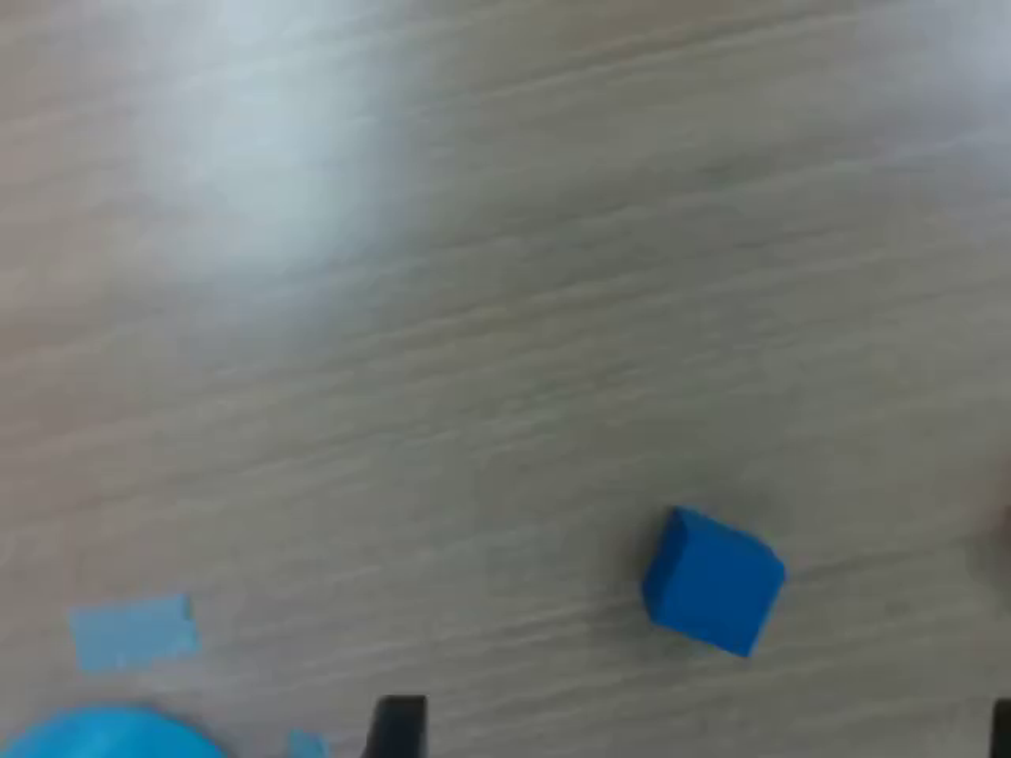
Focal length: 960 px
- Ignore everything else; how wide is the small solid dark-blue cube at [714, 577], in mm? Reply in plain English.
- Maybe 31 mm.
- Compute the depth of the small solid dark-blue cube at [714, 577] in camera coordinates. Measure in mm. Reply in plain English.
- Depth: 235 mm.
